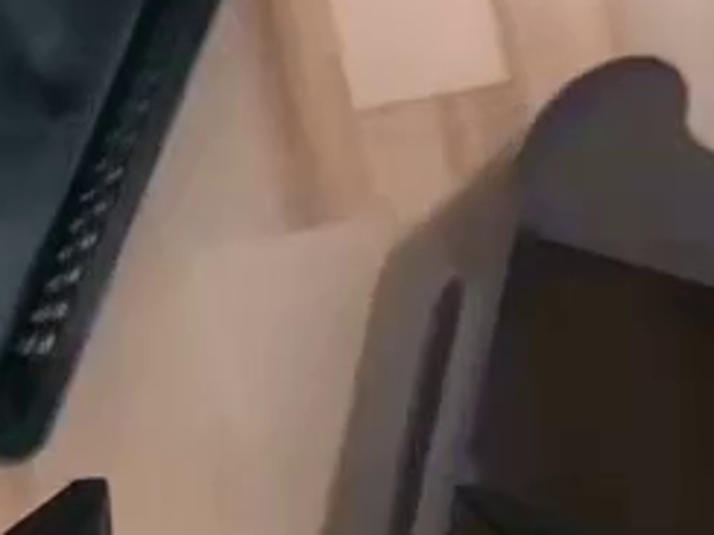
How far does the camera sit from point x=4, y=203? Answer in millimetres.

201 millimetres or so.

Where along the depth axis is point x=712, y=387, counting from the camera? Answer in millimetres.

245 millimetres.

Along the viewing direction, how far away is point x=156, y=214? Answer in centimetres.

21.3 centimetres, roughly.

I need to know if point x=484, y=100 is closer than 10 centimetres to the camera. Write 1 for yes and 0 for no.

0

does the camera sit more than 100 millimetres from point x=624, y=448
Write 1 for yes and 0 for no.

1

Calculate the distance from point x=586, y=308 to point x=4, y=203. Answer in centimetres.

I'd say 13.8 centimetres.

